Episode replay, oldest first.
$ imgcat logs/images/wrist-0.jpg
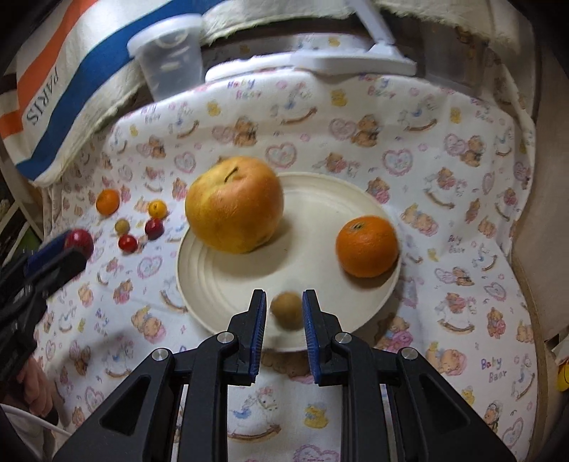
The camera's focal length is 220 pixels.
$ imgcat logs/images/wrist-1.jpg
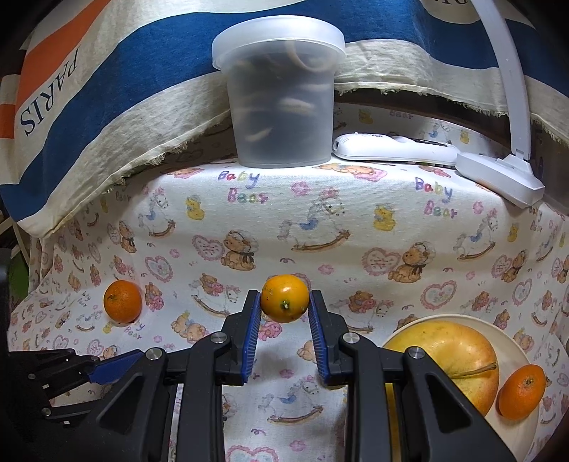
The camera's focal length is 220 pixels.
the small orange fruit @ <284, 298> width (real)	0.025m.
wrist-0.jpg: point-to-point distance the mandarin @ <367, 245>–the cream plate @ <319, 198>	0.101m.
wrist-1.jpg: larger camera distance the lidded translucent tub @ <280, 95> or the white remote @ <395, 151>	The white remote.
